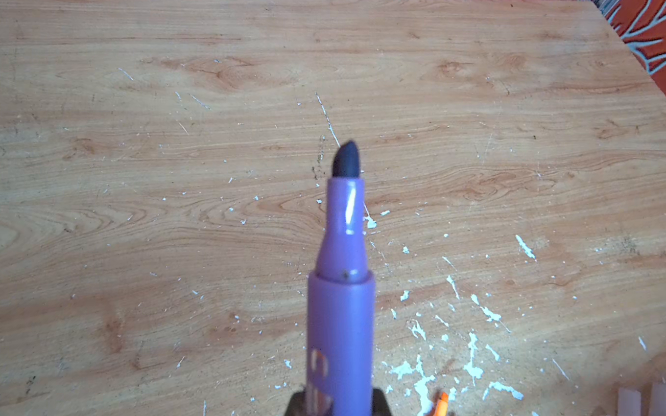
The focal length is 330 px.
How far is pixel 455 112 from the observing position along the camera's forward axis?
1.440 feet

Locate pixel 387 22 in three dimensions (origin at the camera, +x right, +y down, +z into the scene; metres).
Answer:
(0.081, -0.258, 0.503)

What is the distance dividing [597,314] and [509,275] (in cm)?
9.7

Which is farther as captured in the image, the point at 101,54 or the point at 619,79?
the point at 619,79

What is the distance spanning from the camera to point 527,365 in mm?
303

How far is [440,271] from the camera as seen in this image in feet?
1.09

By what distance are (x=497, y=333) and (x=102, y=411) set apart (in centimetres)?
33.8

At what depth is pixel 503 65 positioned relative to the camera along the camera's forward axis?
0.50m

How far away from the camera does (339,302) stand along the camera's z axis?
0.216 ft

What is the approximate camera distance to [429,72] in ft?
1.53

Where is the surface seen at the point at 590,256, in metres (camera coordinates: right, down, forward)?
(0.289, 0.051, 0.371)

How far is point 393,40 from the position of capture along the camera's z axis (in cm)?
48.5

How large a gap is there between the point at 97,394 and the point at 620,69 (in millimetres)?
789

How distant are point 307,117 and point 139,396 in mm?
301

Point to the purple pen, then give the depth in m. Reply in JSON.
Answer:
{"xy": [343, 319], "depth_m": 0.066}

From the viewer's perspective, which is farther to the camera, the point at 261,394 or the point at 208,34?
the point at 208,34

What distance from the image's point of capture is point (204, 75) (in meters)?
0.40

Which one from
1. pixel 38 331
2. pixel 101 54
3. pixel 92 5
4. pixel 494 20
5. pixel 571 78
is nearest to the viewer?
pixel 38 331
